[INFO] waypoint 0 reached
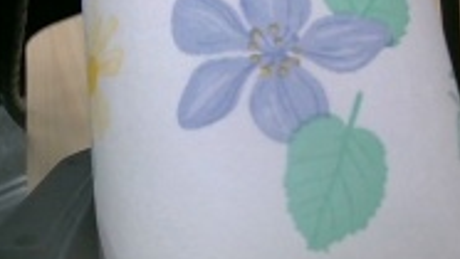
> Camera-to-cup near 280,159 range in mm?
~52 millimetres.
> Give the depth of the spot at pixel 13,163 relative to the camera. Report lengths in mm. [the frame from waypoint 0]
~1439 millimetres.
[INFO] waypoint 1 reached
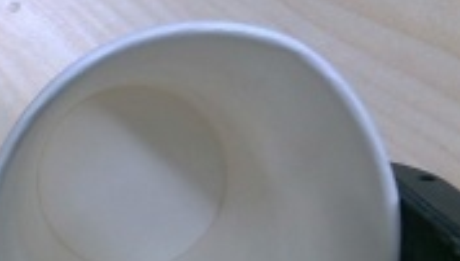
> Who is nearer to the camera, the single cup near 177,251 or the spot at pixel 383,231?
The spot at pixel 383,231.
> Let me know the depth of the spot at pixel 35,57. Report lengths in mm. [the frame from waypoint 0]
~426 millimetres.
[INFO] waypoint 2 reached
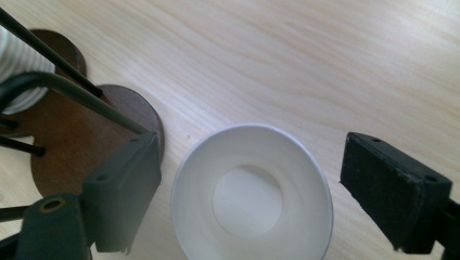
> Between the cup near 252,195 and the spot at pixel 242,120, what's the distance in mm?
~61 millimetres.
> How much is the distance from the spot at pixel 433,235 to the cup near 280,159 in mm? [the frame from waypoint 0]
~17 millimetres.
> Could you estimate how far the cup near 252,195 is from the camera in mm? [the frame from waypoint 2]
~180 millimetres.
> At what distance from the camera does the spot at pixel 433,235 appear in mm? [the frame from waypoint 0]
~52 millimetres.
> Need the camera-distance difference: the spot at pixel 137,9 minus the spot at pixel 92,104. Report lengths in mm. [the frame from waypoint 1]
~39 millimetres.
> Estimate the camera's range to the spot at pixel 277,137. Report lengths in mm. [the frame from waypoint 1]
~102 millimetres.
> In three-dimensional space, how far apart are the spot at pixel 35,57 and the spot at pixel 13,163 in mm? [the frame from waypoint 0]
~1107 millimetres.
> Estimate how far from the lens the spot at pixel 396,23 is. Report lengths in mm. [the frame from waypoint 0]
~58 millimetres.
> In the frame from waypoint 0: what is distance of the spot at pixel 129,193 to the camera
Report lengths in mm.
~58 millimetres.
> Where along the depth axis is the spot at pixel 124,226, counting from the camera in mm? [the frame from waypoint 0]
~59 millimetres.
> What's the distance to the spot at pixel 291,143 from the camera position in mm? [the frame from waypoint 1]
~99 millimetres.
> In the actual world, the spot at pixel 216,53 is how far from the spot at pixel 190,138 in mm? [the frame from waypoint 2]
~83 millimetres.
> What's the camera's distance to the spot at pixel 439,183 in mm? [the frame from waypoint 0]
~54 millimetres.
